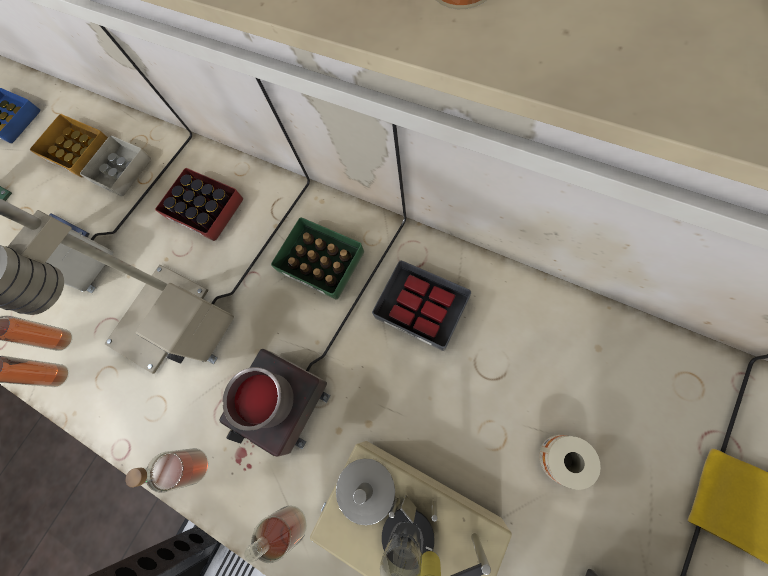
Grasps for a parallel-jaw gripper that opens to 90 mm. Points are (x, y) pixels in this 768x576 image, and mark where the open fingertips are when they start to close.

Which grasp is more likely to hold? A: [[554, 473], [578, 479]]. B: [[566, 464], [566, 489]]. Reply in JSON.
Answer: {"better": "B", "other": "too_narrow"}

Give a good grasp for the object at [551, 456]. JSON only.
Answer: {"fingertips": [[564, 490], [568, 463]]}

